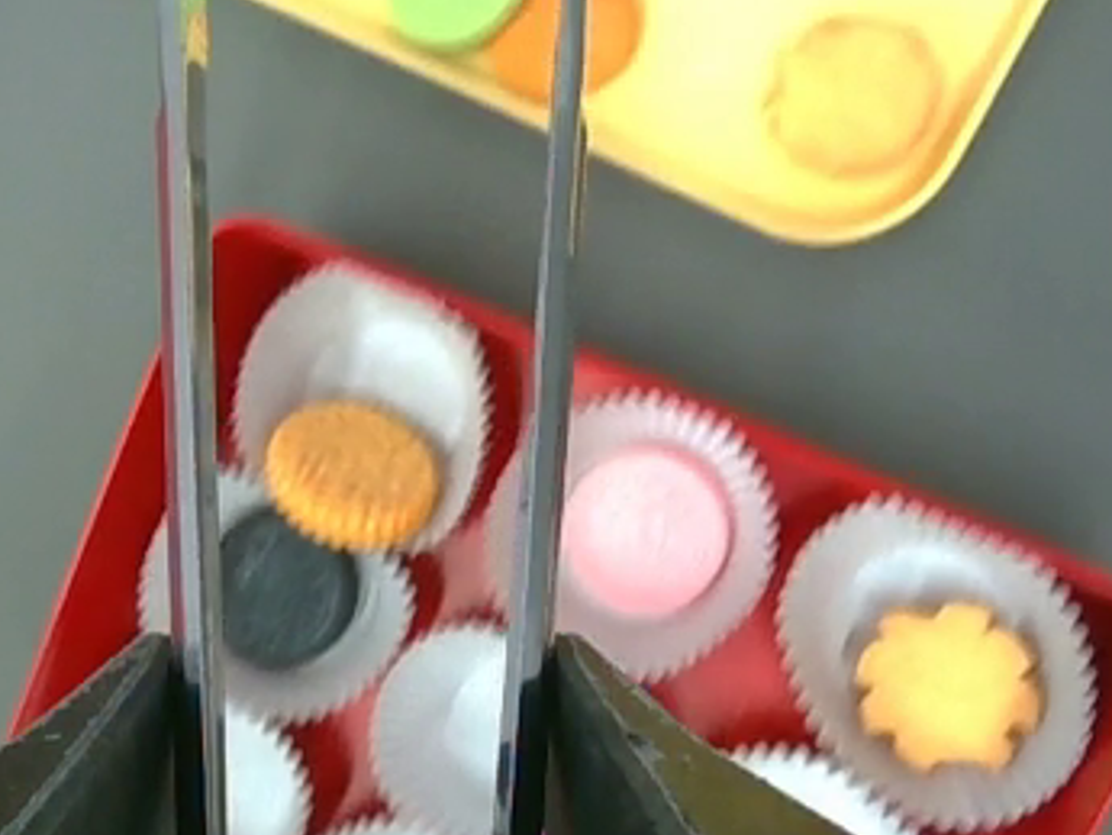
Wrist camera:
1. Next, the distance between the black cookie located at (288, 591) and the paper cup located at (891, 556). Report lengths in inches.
Approximately 6.4 in
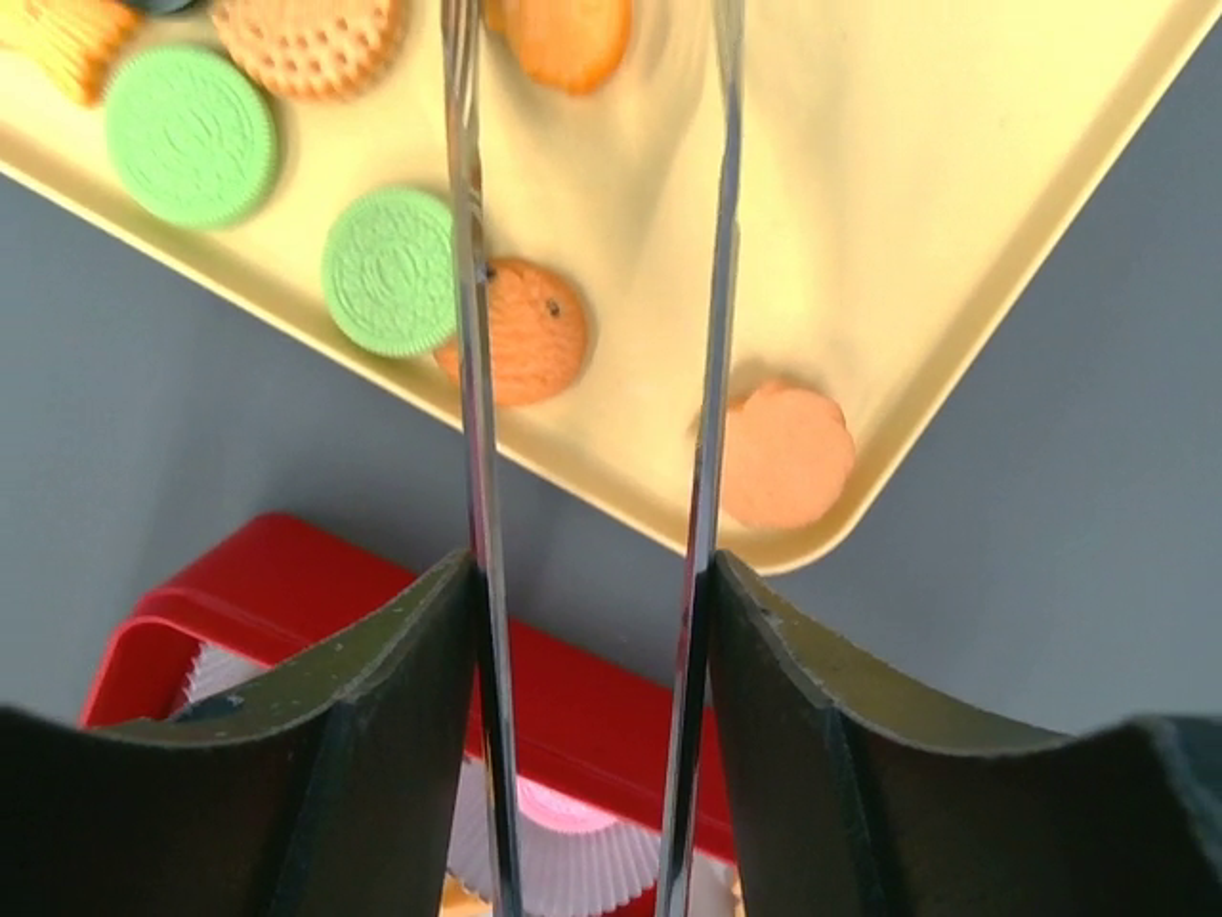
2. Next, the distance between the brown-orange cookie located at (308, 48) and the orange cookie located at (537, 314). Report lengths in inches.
Approximately 3.4 in
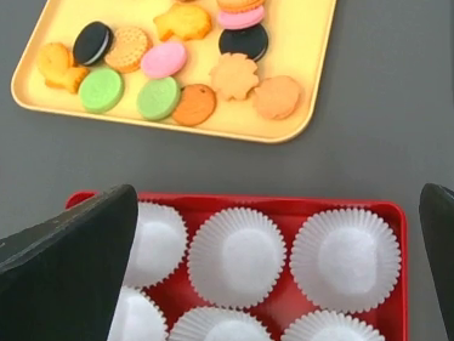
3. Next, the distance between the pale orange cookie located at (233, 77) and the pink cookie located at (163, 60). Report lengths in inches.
Approximately 3.0 in
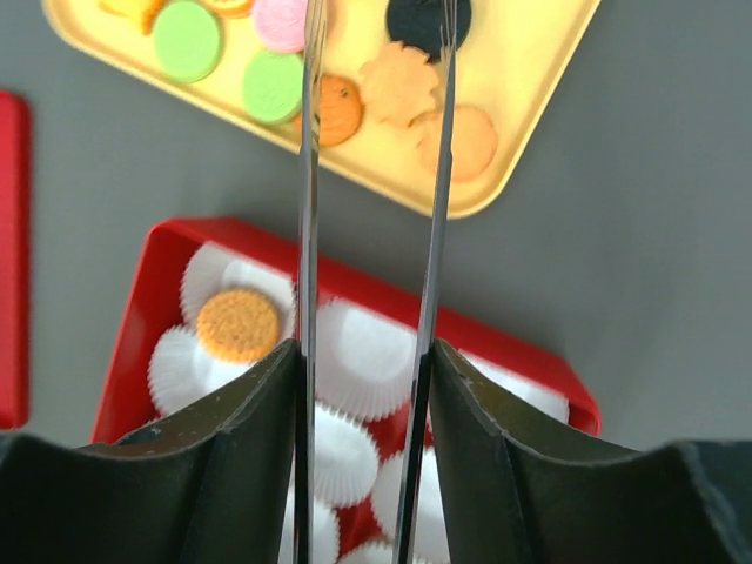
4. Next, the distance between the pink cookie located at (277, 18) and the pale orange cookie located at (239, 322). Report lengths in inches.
Approximately 6.9 in
